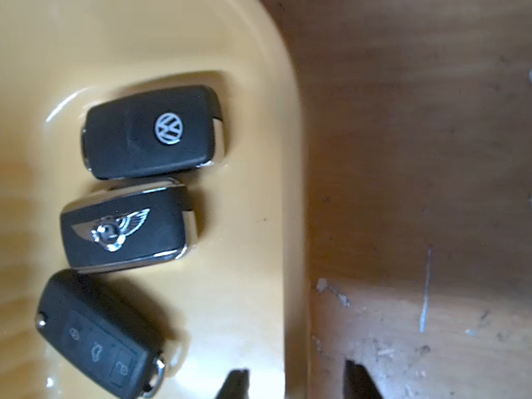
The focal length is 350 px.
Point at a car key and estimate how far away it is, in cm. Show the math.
Pixel: (90, 325)
Edges: (45, 287), (160, 385)
Size in the image = sqrt((160 - 45)^2 + (385 - 287)^2) = 151 px
Actual size: about 6.4 cm
Distance from the camera = focal length * actual size / size in the image = 350 * 6.4 / 151 = 14.8 cm
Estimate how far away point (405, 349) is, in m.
0.14
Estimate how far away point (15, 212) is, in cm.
15.8
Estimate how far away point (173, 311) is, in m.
0.15
